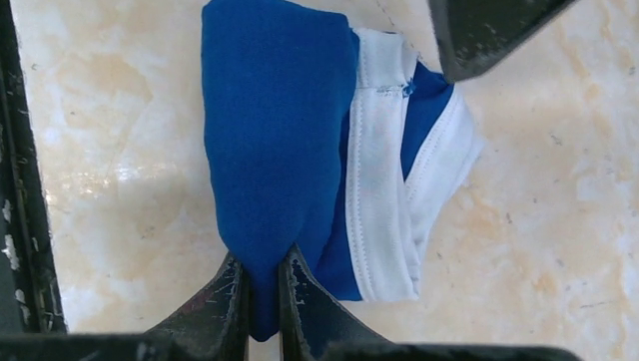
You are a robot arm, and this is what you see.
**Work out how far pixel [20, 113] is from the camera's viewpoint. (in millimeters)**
134 millimeters

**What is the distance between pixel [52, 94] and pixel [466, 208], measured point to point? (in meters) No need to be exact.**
0.17 meters

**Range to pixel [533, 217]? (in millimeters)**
218 millimeters

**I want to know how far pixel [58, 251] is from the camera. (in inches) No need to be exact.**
5 inches

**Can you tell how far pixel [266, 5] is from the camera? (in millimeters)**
135 millimeters

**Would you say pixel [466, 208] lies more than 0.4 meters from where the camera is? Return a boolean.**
False

